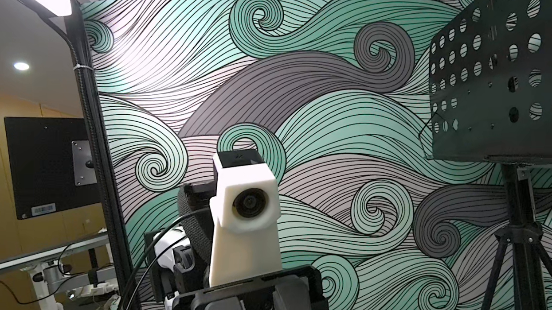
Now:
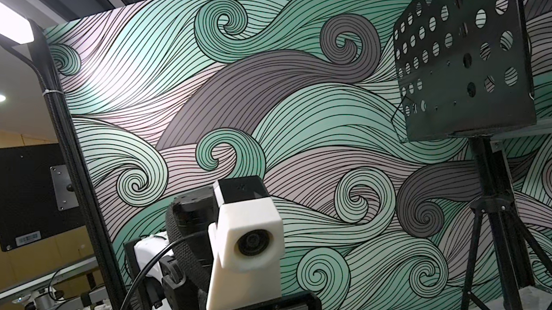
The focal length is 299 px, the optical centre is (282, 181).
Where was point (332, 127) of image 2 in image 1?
[356, 135]
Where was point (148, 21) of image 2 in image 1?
[184, 7]
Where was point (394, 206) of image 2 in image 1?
[411, 222]
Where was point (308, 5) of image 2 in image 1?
[345, 9]
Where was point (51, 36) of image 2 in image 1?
[87, 11]
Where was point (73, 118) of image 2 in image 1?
[100, 96]
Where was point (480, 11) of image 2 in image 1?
[535, 35]
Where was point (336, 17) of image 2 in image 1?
[373, 24]
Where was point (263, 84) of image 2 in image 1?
[292, 83]
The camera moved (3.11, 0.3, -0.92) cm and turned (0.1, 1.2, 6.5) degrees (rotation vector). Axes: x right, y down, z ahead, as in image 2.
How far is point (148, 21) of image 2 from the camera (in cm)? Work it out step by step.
In image 1: (184, 7)
Lens distortion: small, but non-square pixels can throw off triangulation
Depth ~ 72.9 cm
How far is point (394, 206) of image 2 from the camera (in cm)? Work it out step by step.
In image 1: (411, 222)
Lens distortion: small
Without the rotation = (411, 222) rotated by (-0.1, -1.2, -6.5) degrees = (407, 208)
Disparity in x = 407 - 394 = 13 px
Pixels from centre = 407 - 282 = 125 px
Depth = (focal length * move right - pixels from centre * move ahead) / disparity = (299 * 3.11 - 125 * (-0.92)) / 13 = (929.89 - (-115)) / 13 = 1044.89 / 13 = 80.4 cm
